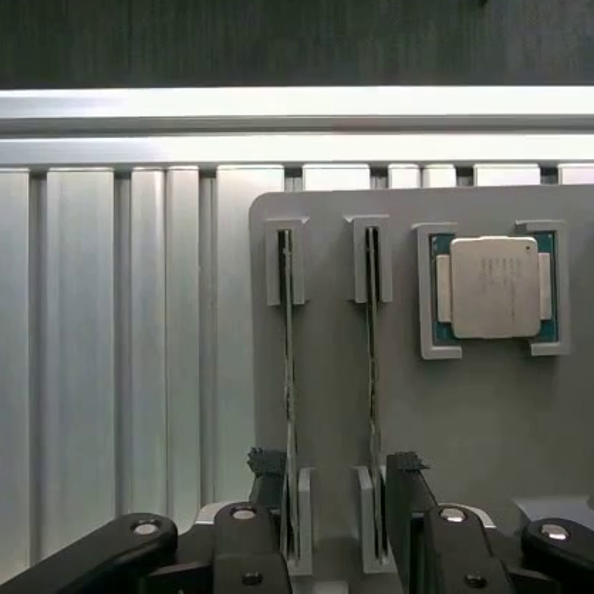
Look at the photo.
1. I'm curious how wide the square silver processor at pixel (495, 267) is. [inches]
1.5 inches
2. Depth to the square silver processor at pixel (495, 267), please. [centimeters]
23.8 centimeters
